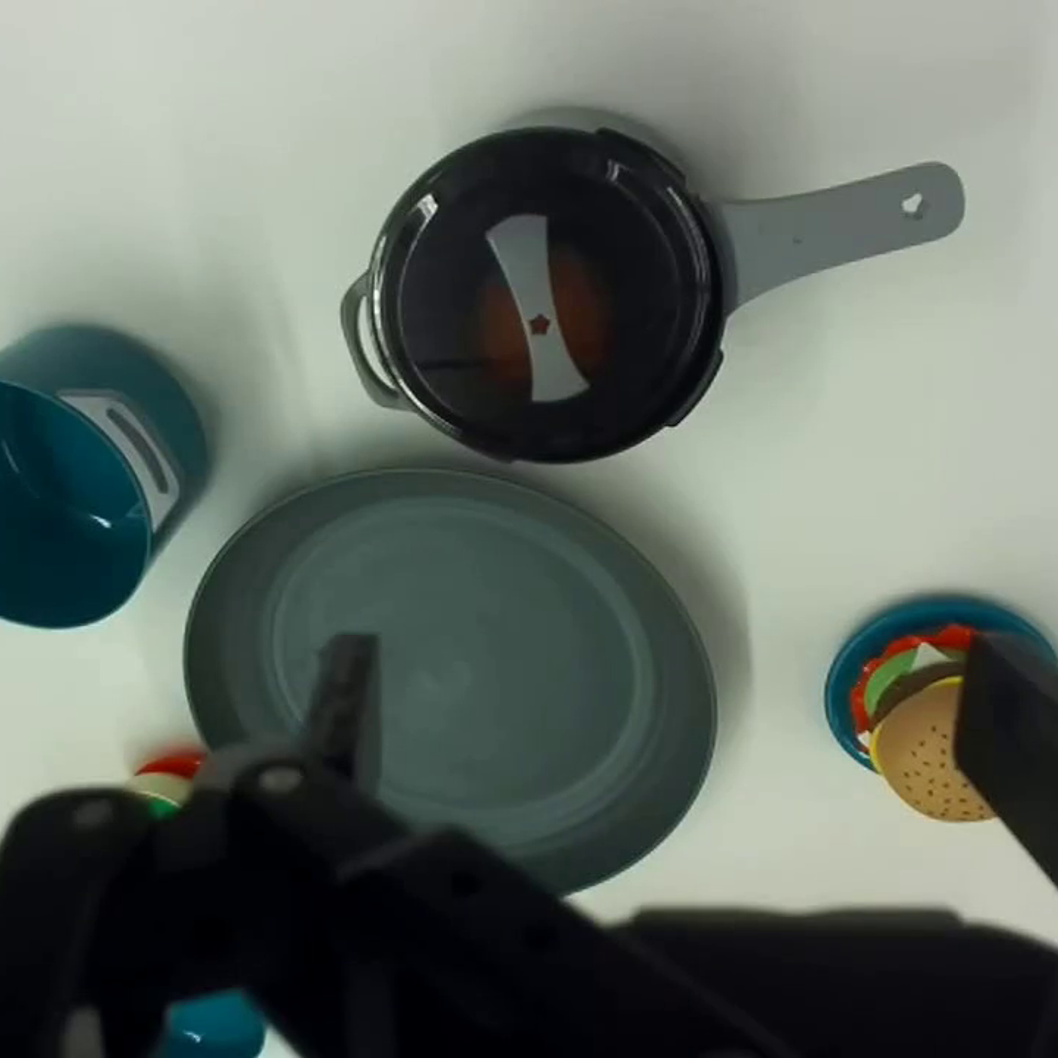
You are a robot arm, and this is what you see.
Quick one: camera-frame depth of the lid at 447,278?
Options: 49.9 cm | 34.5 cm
34.5 cm
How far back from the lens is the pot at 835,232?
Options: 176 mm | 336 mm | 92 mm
336 mm
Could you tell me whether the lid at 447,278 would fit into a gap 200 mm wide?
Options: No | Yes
Yes
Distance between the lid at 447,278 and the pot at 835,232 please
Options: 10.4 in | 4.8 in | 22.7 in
4.8 in
